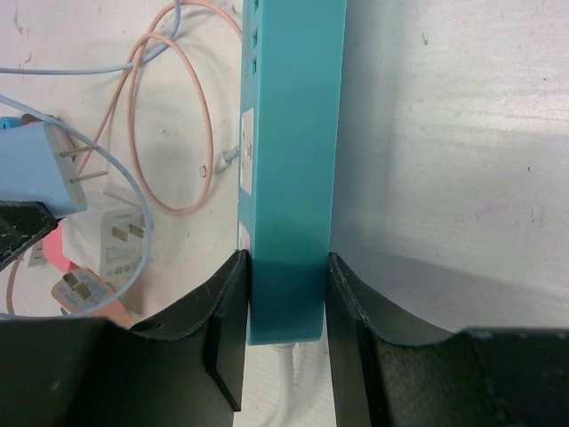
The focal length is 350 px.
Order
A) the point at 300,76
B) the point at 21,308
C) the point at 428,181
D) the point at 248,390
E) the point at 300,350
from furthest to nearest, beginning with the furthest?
the point at 21,308 > the point at 248,390 > the point at 300,350 > the point at 428,181 > the point at 300,76

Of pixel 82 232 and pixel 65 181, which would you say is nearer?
pixel 65 181

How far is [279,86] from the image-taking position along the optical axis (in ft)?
0.398

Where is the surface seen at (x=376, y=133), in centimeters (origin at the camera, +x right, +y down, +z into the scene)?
(3.8, -3.8, 15.5)

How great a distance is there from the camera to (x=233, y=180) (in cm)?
20.5

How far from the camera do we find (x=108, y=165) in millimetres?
274

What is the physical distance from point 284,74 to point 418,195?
0.245 feet

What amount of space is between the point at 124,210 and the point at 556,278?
0.809 feet

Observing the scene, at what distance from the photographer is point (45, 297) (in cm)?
37.3

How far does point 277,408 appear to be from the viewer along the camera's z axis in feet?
0.688

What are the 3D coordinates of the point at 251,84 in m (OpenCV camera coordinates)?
(-0.015, -0.051, 0.133)

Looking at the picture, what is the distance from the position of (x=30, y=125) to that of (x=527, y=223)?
0.666ft

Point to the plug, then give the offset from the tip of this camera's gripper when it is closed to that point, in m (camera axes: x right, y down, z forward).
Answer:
[36,169], offset (-0.106, -0.039, -0.004)

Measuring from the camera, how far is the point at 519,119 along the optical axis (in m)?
0.126

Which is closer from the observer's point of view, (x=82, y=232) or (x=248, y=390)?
(x=248, y=390)

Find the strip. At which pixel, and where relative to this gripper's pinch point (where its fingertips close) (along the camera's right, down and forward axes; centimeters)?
(292,152), offset (0.2, -4.2, -2.2)

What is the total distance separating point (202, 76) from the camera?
208 mm

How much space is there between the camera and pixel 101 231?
235 millimetres

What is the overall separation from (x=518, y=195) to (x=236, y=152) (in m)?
0.139
